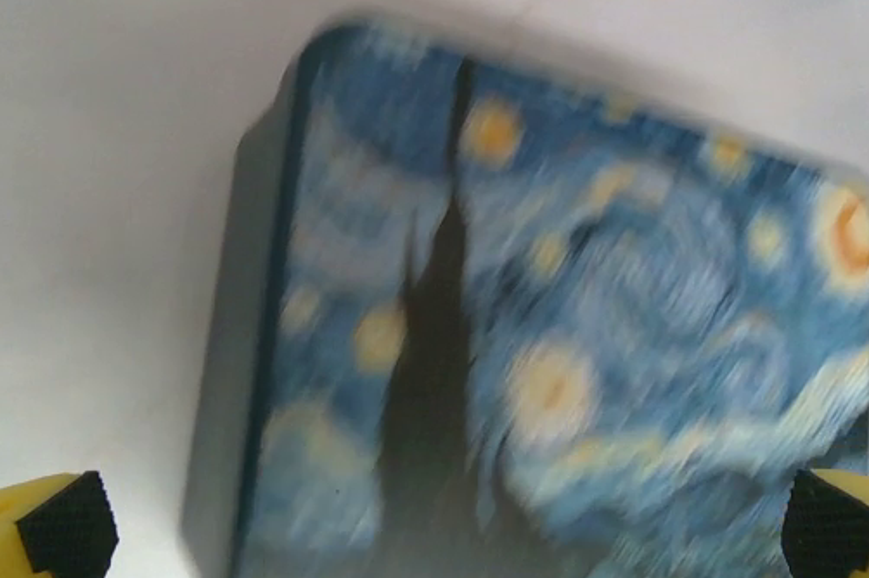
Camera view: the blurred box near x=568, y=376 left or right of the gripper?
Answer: Confirmed: right.
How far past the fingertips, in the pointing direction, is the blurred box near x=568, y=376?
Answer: Close to 51 mm.
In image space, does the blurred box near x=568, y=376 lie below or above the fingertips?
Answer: The blurred box near x=568, y=376 appears above the fingertips in the image.
